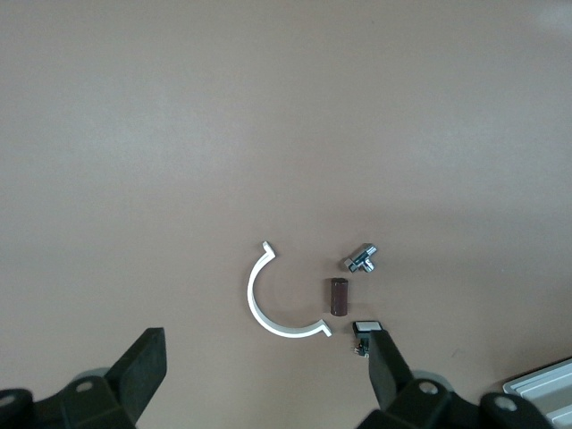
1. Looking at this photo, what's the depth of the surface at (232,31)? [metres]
approximately 0.549 m
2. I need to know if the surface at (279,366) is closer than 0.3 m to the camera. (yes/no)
no
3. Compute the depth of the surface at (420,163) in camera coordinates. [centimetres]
approximately 59.0 cm
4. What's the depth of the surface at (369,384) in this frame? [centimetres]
approximately 64.3 cm
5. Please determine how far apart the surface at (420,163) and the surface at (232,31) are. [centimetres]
approximately 37.7 cm
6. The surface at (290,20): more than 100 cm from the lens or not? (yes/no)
no
